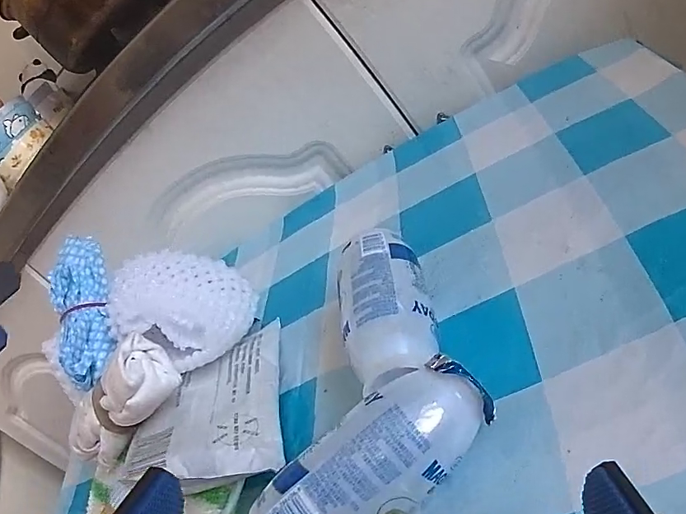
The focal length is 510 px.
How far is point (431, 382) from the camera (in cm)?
17.1
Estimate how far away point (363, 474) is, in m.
0.163
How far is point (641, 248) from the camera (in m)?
0.198
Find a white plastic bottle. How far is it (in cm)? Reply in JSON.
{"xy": [399, 441], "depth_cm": 16.4}
